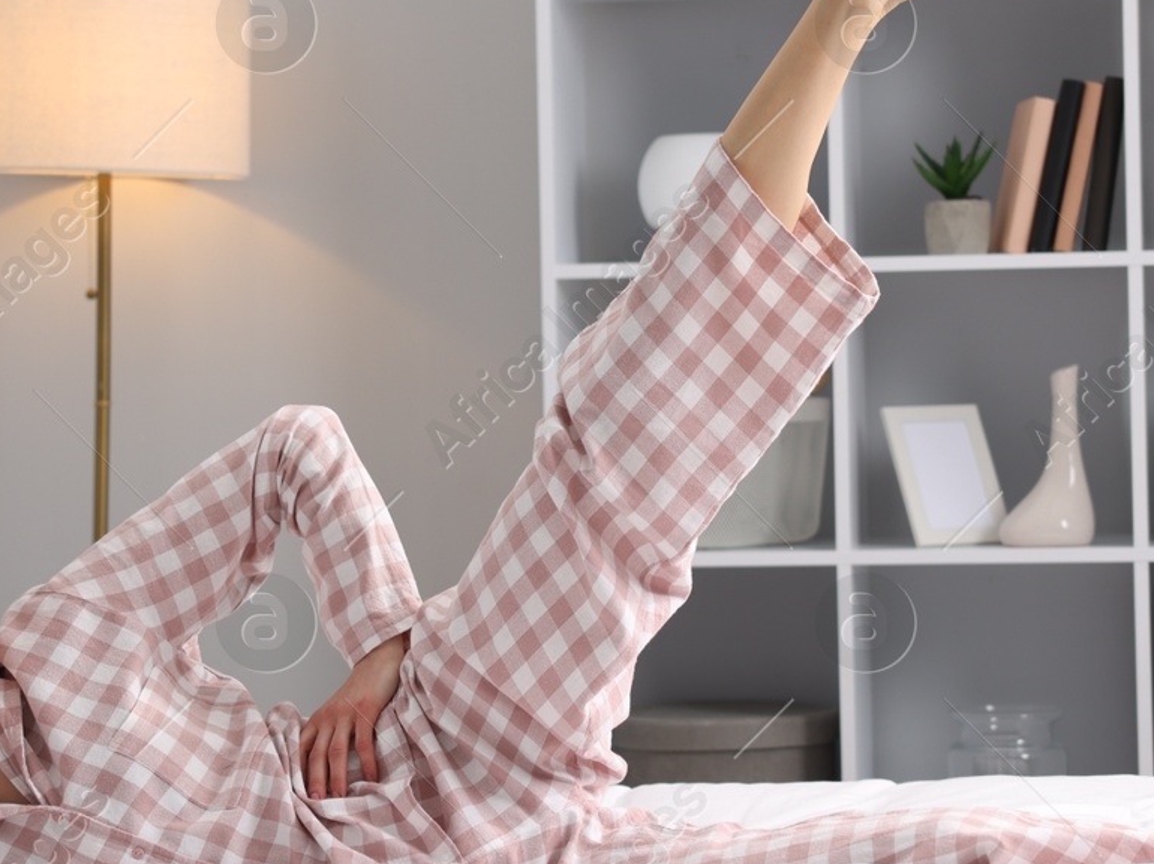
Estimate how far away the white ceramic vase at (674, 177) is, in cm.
272.9
